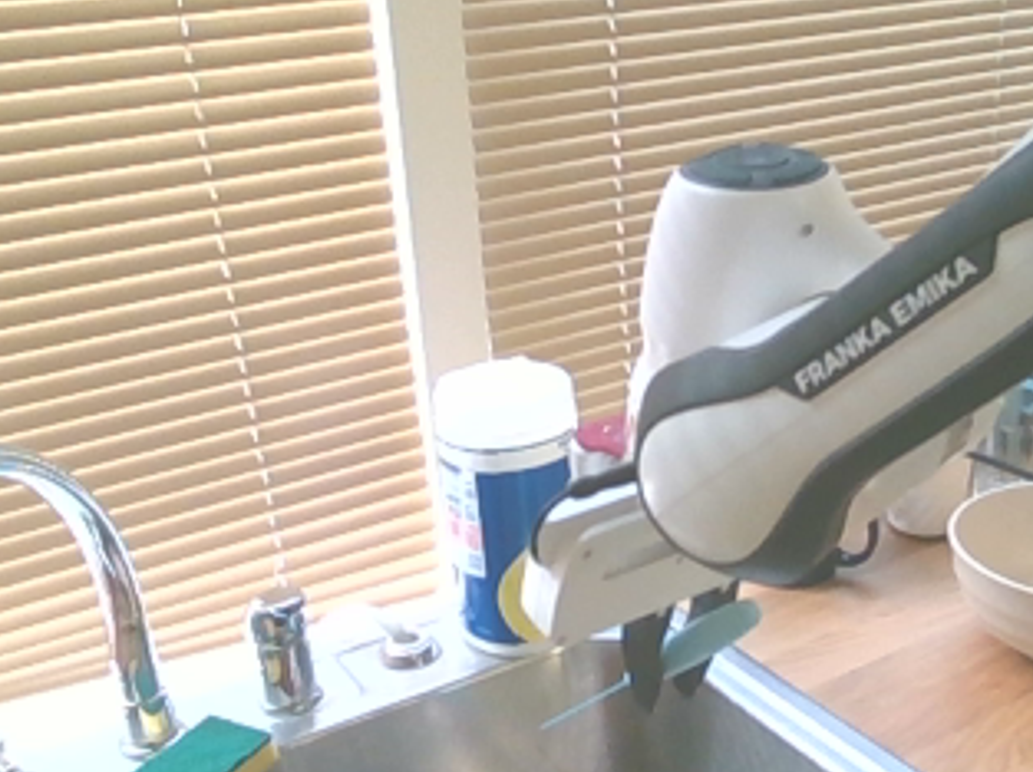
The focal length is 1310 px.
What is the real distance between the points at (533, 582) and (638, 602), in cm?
6.2
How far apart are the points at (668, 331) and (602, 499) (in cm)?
10.1
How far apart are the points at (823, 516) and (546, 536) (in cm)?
19.8
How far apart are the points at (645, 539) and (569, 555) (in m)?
0.048
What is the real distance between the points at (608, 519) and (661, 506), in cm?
12.4
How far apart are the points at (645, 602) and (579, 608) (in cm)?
4.5
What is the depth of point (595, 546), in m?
0.665
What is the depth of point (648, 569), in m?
0.700
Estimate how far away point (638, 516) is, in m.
0.672
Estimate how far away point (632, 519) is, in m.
0.671
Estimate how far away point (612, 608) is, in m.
0.702
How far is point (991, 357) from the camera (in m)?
0.436
